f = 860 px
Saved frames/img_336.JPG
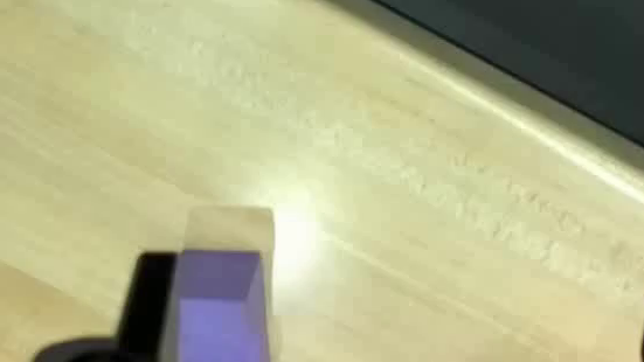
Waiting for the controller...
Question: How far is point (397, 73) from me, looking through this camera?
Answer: 33.6 centimetres

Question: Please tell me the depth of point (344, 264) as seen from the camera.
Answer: 37.8 centimetres

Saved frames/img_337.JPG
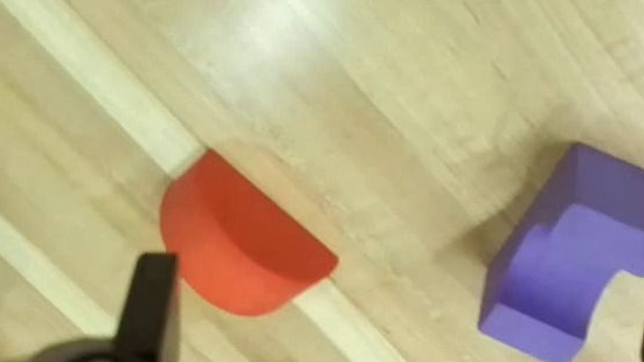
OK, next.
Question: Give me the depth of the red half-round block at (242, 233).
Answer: 36.0 centimetres

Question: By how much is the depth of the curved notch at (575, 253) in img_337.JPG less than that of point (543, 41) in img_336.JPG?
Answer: 102.9 centimetres

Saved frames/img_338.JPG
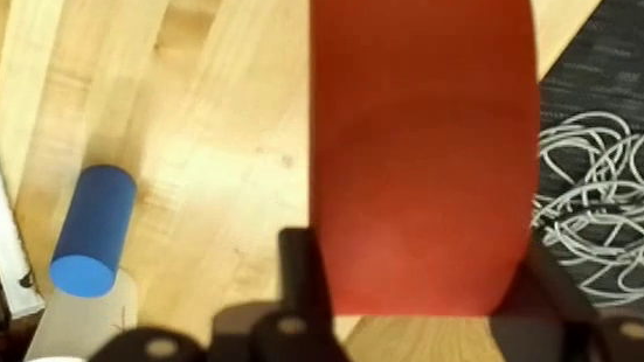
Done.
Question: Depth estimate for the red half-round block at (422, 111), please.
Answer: 15.1 centimetres

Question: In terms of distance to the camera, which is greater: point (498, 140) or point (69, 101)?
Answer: point (69, 101)

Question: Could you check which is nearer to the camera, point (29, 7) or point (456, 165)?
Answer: point (456, 165)

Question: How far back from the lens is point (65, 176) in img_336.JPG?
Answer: 37.4 centimetres

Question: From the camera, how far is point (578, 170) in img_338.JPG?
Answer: 198.3 centimetres

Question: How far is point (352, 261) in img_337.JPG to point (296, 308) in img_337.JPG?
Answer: 4.5 centimetres

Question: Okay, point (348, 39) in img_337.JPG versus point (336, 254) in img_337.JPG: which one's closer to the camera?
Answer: point (348, 39) in img_337.JPG

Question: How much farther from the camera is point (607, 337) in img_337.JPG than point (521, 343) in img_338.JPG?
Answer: 21.9 centimetres

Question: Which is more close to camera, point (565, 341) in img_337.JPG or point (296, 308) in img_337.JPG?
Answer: point (565, 341) in img_337.JPG

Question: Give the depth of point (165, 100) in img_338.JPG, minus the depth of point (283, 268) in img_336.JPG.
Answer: 11.6 centimetres

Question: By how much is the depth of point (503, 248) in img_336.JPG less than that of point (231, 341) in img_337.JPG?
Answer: 8.0 centimetres

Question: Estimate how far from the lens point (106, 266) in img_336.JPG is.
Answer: 39.4 centimetres

